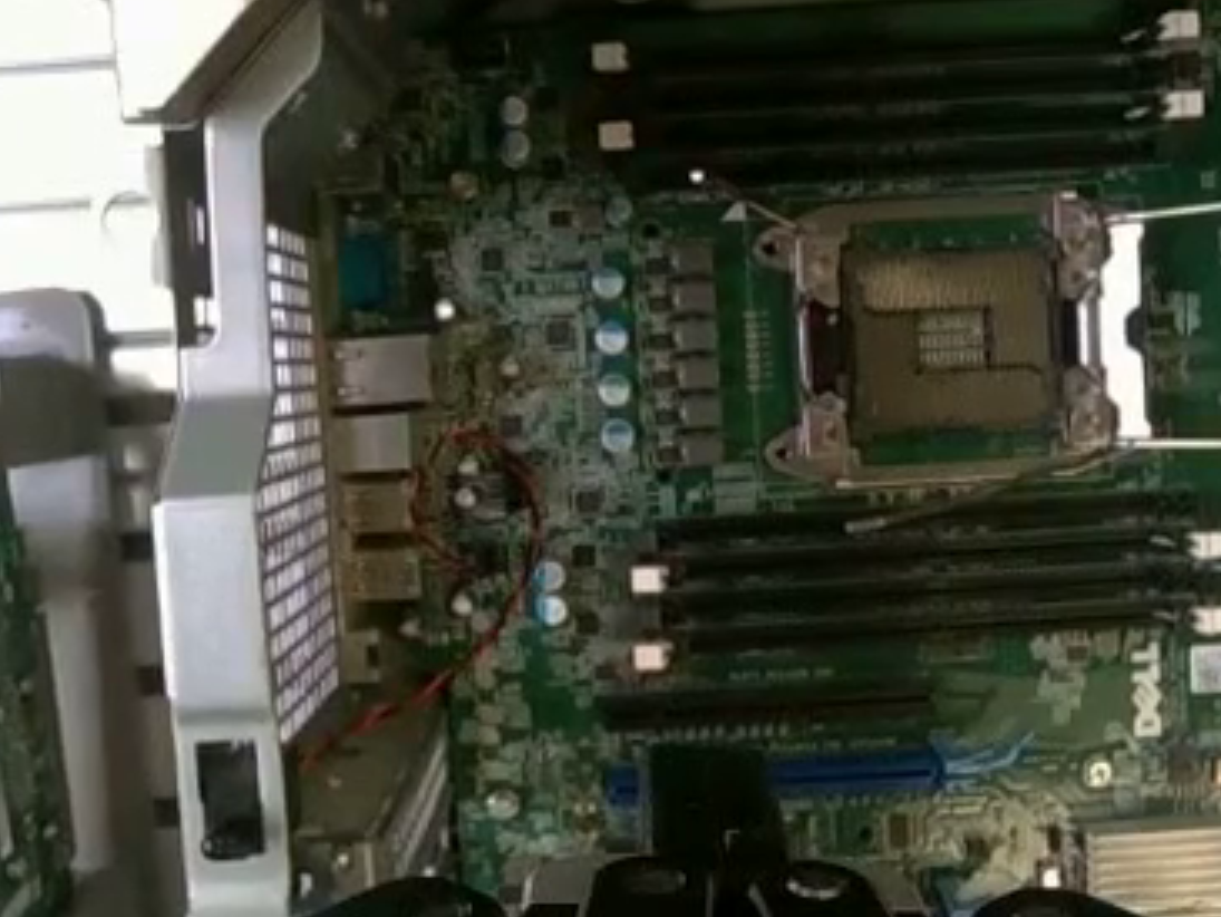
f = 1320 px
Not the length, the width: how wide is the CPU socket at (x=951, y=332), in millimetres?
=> roughly 80 mm
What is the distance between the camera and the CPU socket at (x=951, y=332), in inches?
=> roughly 13.9 in
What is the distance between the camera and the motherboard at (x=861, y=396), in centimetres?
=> roughly 35.4 cm
